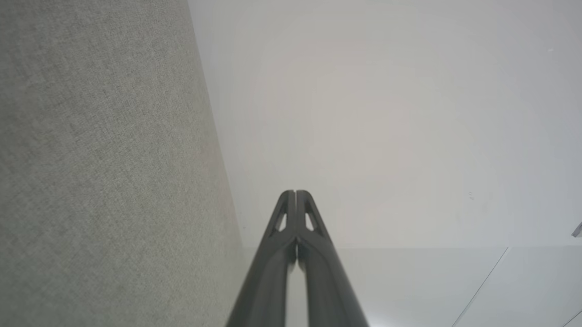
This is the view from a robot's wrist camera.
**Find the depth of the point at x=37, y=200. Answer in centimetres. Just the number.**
13.0

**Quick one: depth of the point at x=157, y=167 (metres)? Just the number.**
0.235

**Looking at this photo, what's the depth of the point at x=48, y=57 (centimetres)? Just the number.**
13.2

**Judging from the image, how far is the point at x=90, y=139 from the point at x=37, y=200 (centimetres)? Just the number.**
4.7

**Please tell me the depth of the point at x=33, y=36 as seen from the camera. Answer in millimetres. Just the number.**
122

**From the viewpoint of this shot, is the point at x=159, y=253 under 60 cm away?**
Yes.

